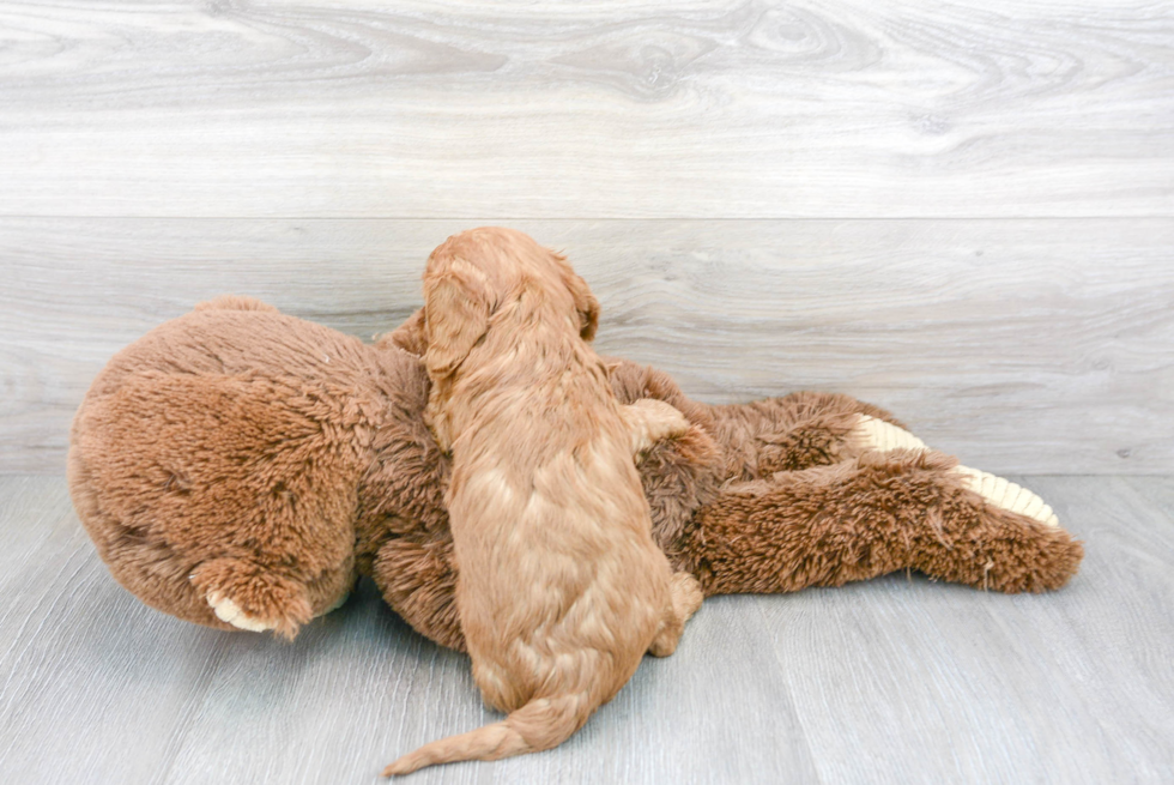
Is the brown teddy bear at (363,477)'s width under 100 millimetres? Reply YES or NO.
NO
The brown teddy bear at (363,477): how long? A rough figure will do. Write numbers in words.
six hundred forty millimetres
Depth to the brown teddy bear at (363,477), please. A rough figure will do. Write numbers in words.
six hundred ninety-three millimetres
